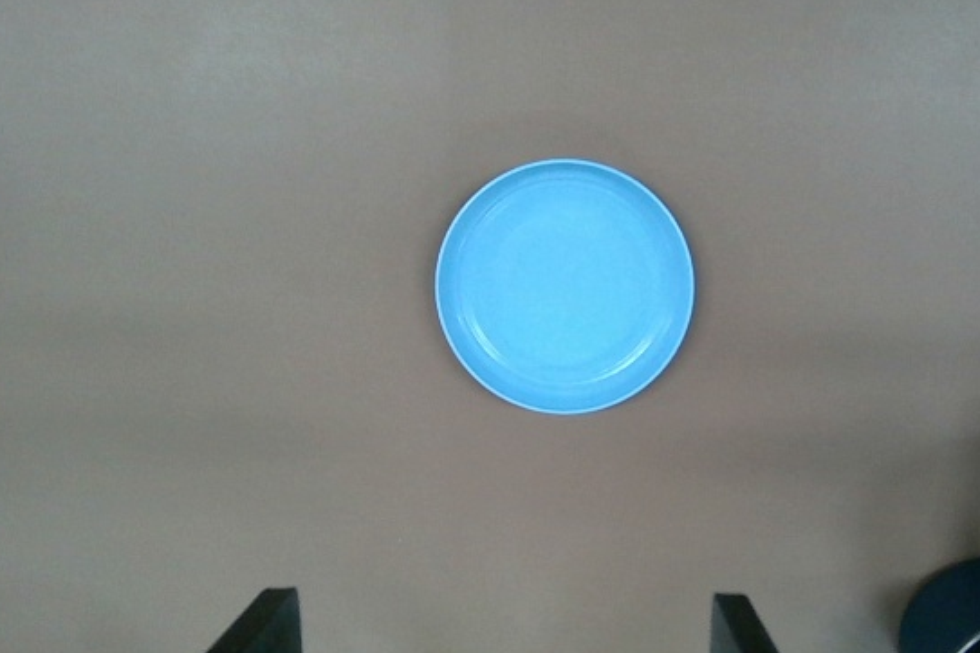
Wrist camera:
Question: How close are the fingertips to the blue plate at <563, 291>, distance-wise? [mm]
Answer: Around 412 mm to the blue plate at <563, 291>.

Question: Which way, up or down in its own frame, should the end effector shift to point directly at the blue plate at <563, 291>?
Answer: Shift up.

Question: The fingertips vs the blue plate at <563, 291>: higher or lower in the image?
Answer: The fingertips are lower in the image.

